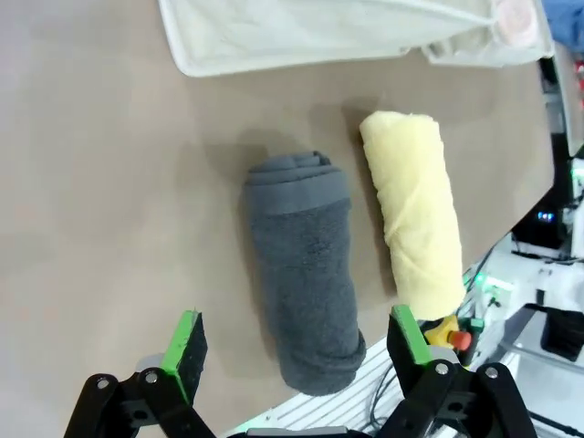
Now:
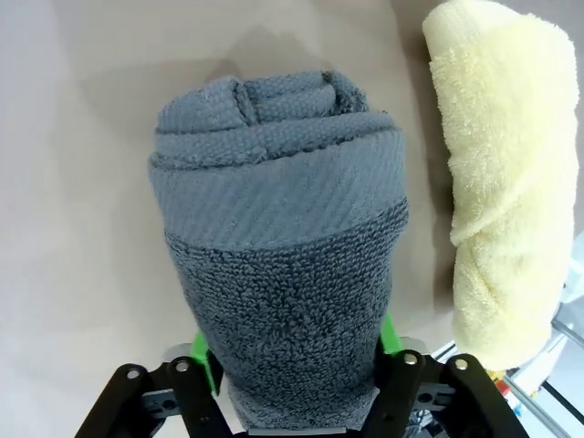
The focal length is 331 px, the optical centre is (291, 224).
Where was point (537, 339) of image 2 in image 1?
[452, 291]
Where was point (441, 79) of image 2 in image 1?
[369, 153]
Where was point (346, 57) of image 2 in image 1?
[323, 145]
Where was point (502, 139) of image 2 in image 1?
[401, 175]
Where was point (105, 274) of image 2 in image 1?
[206, 255]
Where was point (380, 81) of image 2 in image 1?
[339, 156]
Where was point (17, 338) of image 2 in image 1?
[129, 306]
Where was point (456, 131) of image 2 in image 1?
[378, 177]
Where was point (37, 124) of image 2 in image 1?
[179, 166]
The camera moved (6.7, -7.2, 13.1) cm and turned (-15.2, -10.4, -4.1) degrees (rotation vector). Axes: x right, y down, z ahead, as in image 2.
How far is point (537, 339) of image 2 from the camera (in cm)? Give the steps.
In image 1: (452, 291)
Lens distortion: too large to triangulate
Depth by eye ≈ 16.4 cm
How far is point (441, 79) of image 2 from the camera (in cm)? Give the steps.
In image 1: (369, 153)
Lens distortion: too large to triangulate
Depth by eye ≈ 13.3 cm
